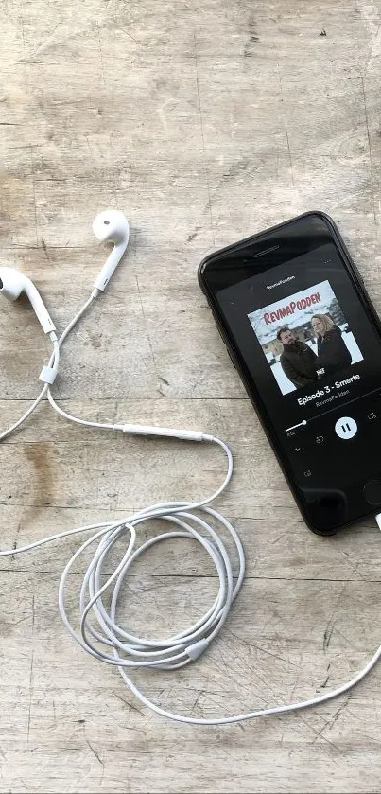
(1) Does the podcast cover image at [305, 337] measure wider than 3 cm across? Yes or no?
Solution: yes
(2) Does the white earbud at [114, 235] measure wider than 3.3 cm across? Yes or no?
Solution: no
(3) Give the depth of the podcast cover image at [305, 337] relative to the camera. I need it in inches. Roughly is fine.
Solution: roughly 23 in
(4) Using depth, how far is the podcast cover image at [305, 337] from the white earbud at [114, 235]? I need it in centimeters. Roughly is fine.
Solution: roughly 10 cm
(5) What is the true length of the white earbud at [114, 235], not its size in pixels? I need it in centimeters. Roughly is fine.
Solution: roughly 4 cm
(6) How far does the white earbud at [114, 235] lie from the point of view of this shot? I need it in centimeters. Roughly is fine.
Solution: roughly 58 cm
